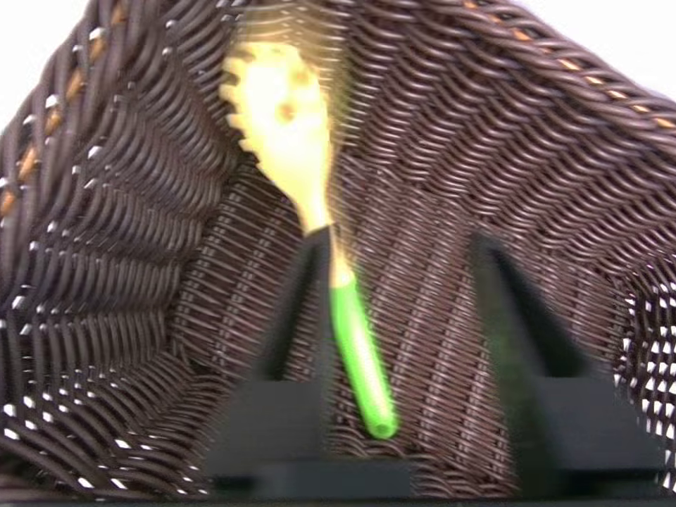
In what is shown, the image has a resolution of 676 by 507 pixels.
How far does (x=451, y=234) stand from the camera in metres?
0.25

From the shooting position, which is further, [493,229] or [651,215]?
[493,229]

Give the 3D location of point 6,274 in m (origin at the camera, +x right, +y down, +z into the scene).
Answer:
(-0.087, 0.006, 0.124)

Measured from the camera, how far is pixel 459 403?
0.764ft

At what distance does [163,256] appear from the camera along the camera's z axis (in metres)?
0.20

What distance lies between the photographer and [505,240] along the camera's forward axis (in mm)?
251

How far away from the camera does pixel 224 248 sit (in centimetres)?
22.6

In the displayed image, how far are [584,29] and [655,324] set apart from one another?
0.17 metres

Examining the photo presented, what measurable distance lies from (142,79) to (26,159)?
0.04 meters

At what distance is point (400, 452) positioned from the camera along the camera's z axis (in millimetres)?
220

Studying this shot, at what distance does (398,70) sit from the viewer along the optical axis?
188 millimetres

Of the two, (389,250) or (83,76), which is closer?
(83,76)

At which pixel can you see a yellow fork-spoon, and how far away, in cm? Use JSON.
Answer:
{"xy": [284, 127], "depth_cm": 18.1}

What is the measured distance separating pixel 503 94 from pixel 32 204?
16.4 centimetres

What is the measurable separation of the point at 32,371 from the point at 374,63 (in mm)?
166

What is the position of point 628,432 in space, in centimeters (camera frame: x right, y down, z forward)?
(4.2, 2.6, 6.2)

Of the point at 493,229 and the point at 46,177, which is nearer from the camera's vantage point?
the point at 46,177

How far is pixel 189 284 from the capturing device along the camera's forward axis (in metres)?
0.22
